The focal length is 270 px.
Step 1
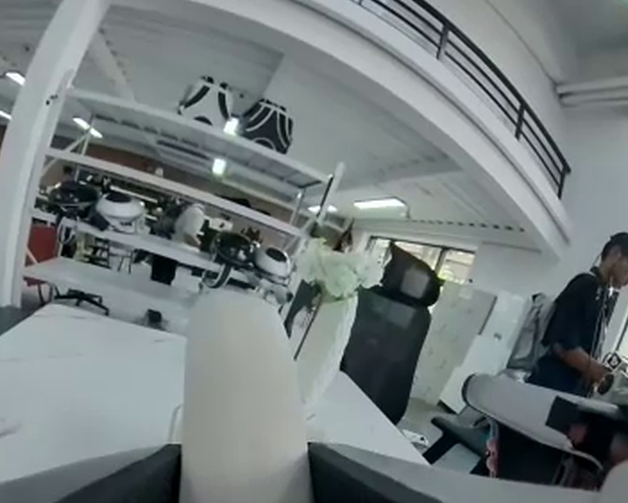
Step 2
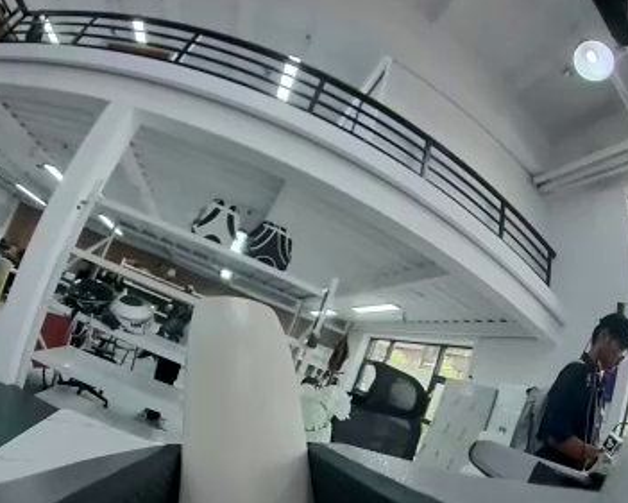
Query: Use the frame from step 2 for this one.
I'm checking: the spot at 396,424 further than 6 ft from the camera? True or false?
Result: false
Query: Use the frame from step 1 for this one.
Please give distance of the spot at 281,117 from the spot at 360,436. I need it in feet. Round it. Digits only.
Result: 6
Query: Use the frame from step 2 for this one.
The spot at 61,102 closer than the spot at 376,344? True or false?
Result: true
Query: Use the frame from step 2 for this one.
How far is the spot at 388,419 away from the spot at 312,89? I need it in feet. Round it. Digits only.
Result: 9
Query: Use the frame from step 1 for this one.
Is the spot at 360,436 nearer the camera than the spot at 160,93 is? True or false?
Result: true
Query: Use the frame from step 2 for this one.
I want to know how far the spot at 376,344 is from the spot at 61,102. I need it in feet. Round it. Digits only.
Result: 20
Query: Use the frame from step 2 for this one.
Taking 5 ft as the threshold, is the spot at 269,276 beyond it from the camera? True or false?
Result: true
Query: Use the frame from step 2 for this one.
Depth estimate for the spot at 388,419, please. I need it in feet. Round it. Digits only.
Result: 3
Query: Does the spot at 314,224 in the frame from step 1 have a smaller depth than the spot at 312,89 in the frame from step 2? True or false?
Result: true
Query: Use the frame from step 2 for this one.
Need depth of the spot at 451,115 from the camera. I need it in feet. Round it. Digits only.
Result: 11
